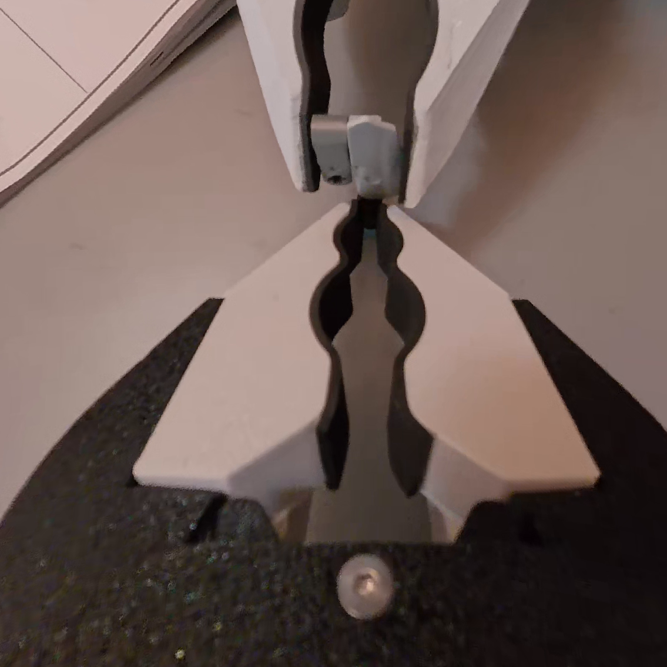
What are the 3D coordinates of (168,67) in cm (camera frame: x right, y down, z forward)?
(-6.2, -10.3, 17.2)

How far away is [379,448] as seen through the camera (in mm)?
149

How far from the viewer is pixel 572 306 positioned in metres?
0.15

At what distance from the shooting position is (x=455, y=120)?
0.316 feet

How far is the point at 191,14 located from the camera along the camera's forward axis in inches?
6.31

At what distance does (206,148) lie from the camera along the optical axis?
0.547ft

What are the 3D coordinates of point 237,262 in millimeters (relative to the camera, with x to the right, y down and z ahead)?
(-31, -25, 160)

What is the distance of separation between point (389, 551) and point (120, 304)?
0.13 metres

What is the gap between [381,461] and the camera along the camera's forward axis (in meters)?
0.15

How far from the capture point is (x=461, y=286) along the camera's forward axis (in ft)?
0.32

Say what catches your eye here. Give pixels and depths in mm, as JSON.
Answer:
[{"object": "grey assembly", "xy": [358, 151], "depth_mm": 102}]

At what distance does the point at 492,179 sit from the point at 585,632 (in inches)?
5.45

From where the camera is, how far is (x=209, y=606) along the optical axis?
5.5cm
